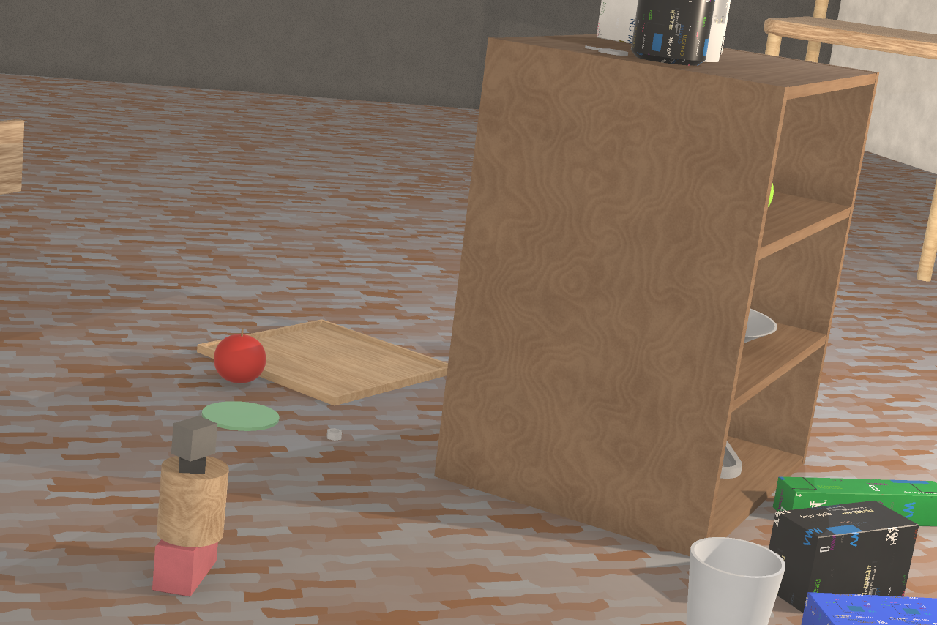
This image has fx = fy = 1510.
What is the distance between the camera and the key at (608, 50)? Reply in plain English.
The key at (608, 50) sits about 1.52 m away.
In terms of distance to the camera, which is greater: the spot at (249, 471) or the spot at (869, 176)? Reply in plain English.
The spot at (869, 176) is deeper.
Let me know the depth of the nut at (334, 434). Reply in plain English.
The nut at (334, 434) sits about 1.72 m away.
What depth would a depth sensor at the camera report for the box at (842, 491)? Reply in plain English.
Around 1.66 m.
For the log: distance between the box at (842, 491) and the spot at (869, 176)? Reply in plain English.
roughly 2.83 m
